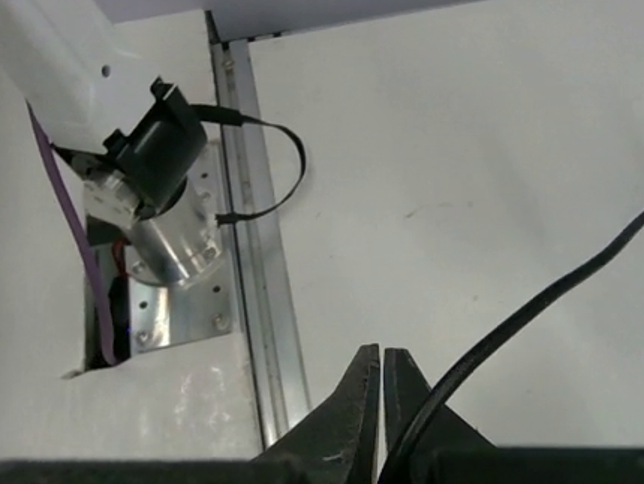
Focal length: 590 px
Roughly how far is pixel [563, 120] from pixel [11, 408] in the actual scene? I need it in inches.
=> Pixel [11, 408] lies at a distance from pixel [563, 120] of about 21.1 in.
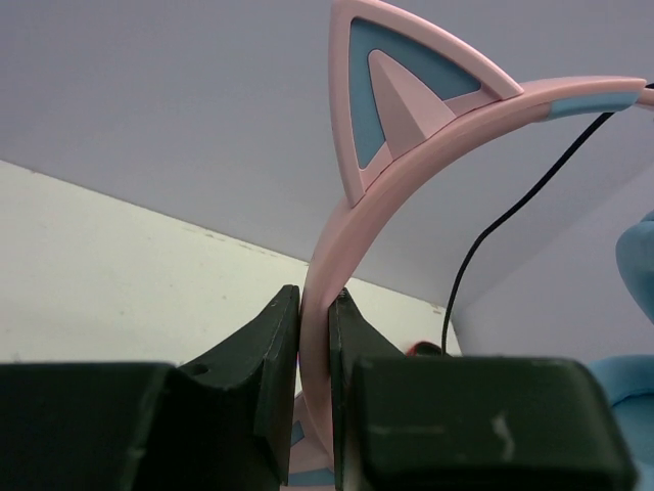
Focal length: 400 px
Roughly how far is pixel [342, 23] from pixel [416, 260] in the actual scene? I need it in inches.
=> Pixel [416, 260] lies at a distance from pixel [342, 23] of about 34.7 in.
